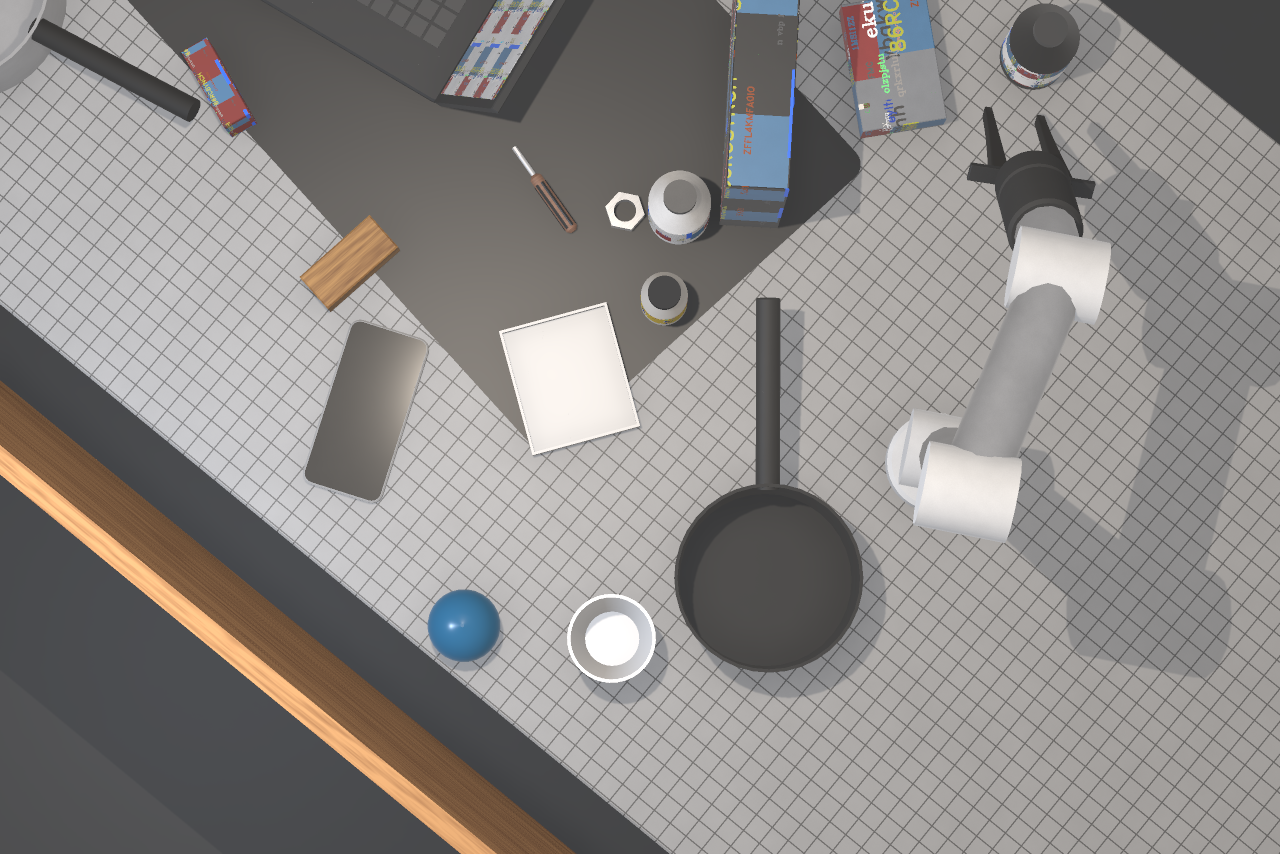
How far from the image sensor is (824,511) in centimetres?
337.5

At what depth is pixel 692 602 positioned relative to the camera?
3417 mm

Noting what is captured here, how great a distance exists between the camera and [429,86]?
3.438m

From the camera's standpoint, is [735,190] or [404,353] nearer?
[735,190]

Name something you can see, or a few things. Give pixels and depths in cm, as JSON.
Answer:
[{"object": "bottle", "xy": [1039, 46], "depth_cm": 331.5}]

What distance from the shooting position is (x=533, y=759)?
13.466 feet

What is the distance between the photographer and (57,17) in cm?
341.8

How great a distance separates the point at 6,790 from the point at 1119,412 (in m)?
1.392

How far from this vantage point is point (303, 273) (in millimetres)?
3407

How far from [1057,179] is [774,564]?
50.4 centimetres

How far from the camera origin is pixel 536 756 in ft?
13.467

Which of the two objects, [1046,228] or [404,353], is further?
[404,353]

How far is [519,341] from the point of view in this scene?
3.433 m

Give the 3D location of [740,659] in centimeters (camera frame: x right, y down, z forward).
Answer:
(9.3, 21.4, 341.4)

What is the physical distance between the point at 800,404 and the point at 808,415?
1.3cm

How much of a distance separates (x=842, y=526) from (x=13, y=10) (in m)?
0.910

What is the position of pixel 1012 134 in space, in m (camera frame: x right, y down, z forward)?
(0.347, -0.272, 3.448)
